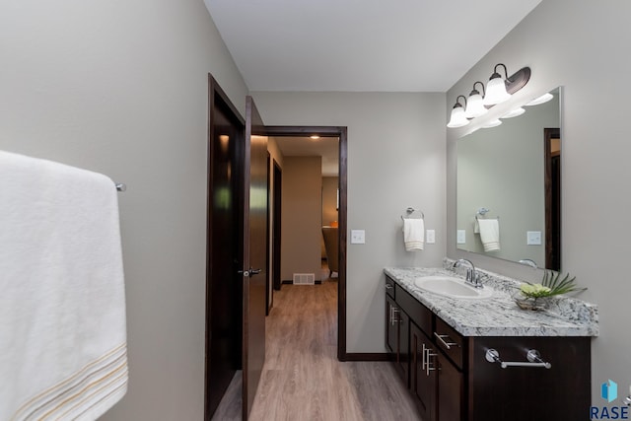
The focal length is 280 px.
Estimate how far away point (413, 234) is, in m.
2.486
